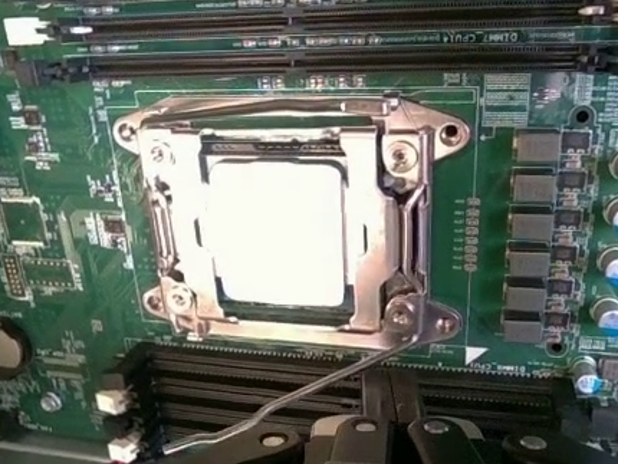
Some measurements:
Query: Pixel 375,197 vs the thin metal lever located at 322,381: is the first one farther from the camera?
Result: No
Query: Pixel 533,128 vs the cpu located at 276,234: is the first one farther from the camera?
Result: No
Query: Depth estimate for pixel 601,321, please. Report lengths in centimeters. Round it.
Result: 14 centimeters
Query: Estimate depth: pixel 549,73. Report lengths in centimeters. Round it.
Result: 14 centimeters
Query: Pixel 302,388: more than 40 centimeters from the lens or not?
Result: No
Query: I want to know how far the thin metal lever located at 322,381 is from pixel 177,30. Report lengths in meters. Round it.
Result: 0.11 meters
